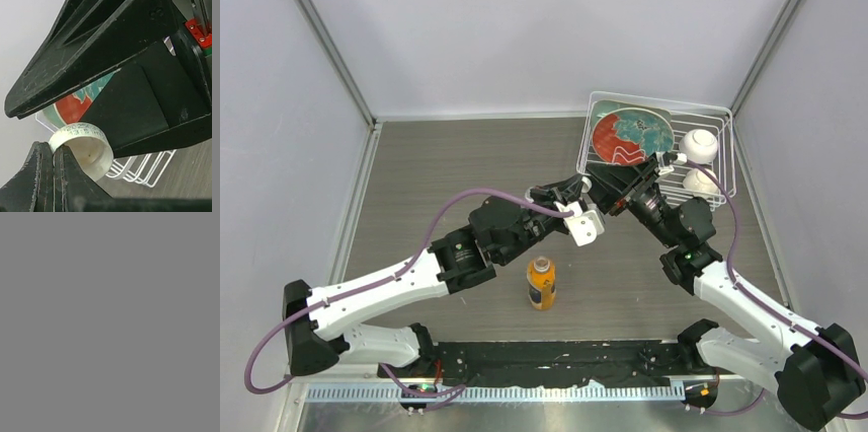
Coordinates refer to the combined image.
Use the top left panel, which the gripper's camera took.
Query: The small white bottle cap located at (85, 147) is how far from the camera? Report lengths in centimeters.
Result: 15.5 centimeters
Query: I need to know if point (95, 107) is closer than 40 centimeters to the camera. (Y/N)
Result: Y
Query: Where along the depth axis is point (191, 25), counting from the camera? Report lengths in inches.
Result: 5.4 inches
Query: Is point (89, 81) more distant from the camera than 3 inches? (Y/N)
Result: Y
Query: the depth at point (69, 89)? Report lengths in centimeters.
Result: 13.2 centimeters
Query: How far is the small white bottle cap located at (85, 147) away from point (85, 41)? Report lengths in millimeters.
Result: 51 millimeters
